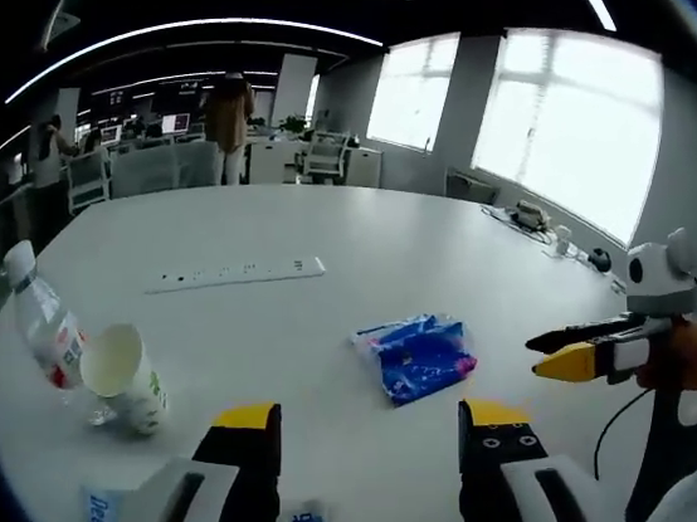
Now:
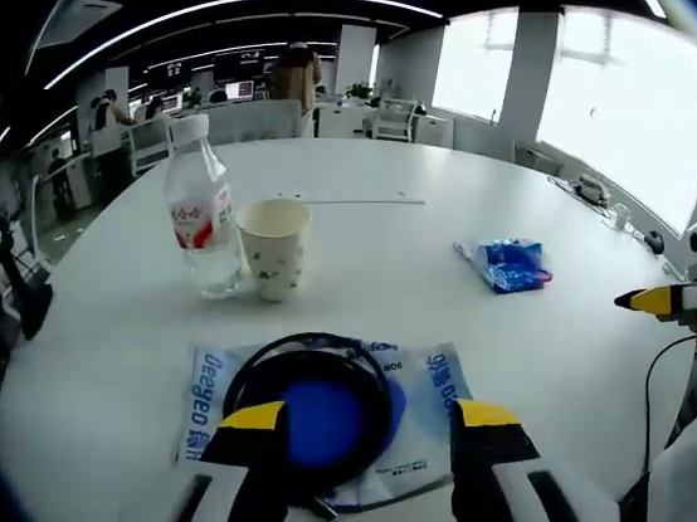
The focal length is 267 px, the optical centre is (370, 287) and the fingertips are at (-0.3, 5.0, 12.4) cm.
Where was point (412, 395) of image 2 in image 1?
out of view
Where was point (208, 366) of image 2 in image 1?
[95, 508]
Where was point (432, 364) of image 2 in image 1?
out of view
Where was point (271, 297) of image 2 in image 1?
[140, 430]
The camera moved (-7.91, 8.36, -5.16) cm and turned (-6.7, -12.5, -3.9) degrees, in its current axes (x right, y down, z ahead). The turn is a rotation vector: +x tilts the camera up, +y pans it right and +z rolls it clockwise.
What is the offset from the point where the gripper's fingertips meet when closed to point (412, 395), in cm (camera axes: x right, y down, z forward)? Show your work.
In image 1: out of view, so can't triangulate
Depth by eye ≈ 18.6 cm
Right of the camera ≈ 3.1 cm
Down from the camera ≈ 8.1 cm
Offset = (right, down, depth) - fingertips = (3.1, 8.1, 18.6) - (-0.3, 5.0, 12.4) = (3.4, 3.1, 6.2) cm
If I closed now, would that point be between the fingertips? no
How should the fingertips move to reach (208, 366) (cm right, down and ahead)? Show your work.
In image 1: (95, 508)
Lens distortion: too large to triangulate
Depth by eye ≈ 16.3 cm
Right of the camera ≈ -11.9 cm
Down from the camera ≈ 5.8 cm
Offset = (right, down, depth) - fingertips = (-11.9, 5.8, 16.3) - (-0.3, 5.0, 12.4) = (-11.6, 0.8, 3.9) cm
If I closed now, would that point be between the fingertips? no
